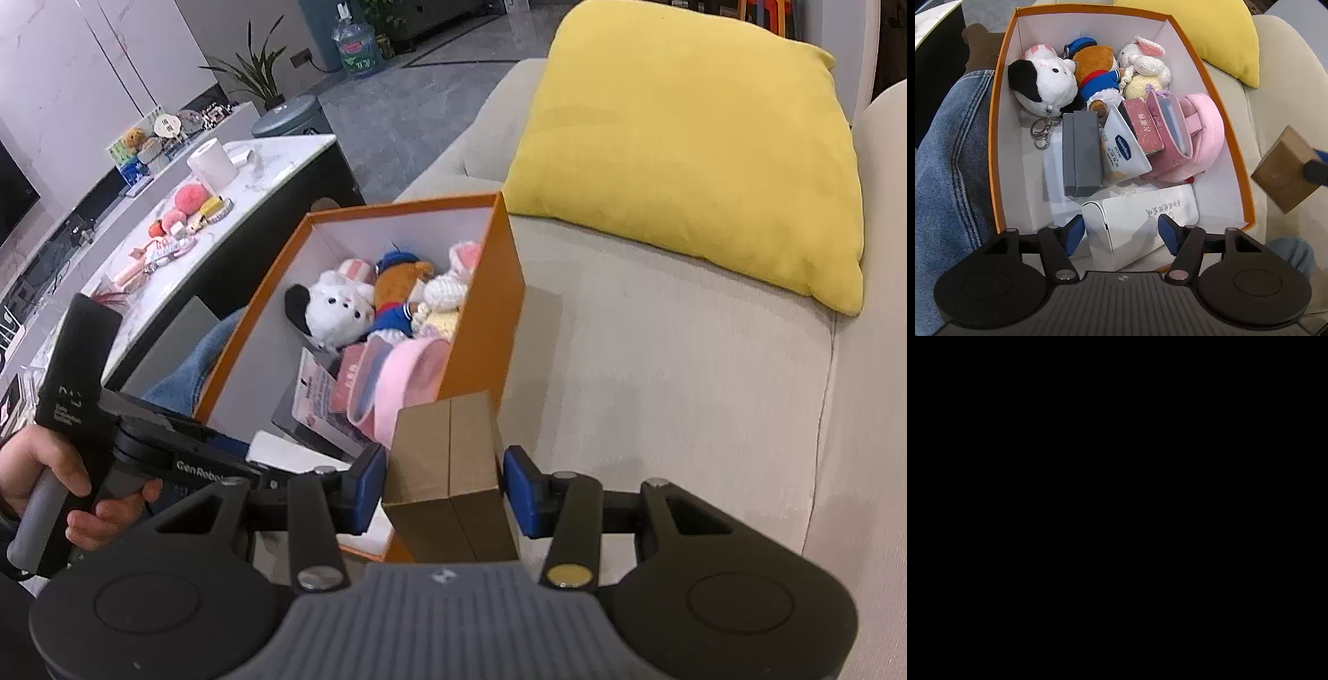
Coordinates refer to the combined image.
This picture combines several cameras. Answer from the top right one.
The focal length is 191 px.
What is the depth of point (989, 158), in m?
0.10
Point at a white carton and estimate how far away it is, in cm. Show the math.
Location: (1142, 219)
Edge pixels: (1135, 193), (1149, 253)
Size in the image = sqrt((1149 - 1135)^2 + (253 - 193)^2) = 62 px
True size ≈ 4.6 cm
Depth = focal length * true size / size in the image = 191 * 4.6 / 62 = 14.2 cm
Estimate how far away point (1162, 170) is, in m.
0.19
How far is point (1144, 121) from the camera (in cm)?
16.8
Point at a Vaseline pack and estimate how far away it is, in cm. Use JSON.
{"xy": [1124, 148], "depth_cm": 14.9}
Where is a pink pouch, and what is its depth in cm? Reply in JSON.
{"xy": [1199, 137], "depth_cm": 16.0}
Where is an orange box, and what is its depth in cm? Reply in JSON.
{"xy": [1243, 181], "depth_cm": 16.1}
